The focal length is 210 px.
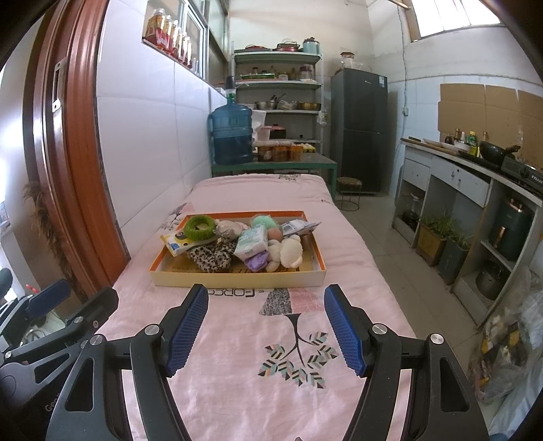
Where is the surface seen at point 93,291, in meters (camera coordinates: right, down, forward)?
(-0.404, 0.138, 0.345)

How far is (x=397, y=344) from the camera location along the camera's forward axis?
6.0 cm

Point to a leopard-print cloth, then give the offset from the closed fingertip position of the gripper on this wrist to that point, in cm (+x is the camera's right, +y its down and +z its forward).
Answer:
(210,258), offset (-10.2, 1.0, 22.9)

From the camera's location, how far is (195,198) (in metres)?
0.73

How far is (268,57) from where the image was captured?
1.79m

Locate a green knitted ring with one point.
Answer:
(200, 227)

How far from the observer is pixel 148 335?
0.06m

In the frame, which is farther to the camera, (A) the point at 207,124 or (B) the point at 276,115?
(B) the point at 276,115

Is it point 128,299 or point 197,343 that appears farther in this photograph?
point 128,299

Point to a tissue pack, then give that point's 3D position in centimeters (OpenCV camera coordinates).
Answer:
(252, 242), at (-2.7, 1.7, 35.7)

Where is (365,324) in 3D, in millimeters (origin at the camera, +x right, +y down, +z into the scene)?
(41, 39, 76)

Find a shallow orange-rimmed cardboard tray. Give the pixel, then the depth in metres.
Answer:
[238,280], 0.325 metres

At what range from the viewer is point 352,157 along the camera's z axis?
210.3 centimetres

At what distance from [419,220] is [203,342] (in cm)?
151.5

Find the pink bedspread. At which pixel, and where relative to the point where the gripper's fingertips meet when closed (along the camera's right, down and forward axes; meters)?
[238,373], offset (-0.036, 0.131, 0.076)

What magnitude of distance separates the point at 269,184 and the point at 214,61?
177.6 centimetres

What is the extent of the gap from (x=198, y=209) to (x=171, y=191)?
0.15 metres

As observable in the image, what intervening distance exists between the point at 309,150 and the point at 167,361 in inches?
71.78

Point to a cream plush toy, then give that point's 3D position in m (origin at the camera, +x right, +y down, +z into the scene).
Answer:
(288,253), at (0.036, 0.036, 0.355)

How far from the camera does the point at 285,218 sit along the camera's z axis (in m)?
0.52

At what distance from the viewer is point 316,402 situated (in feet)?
0.55

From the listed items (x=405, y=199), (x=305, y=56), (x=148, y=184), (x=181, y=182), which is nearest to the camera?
(x=148, y=184)

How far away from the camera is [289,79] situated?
2074 mm
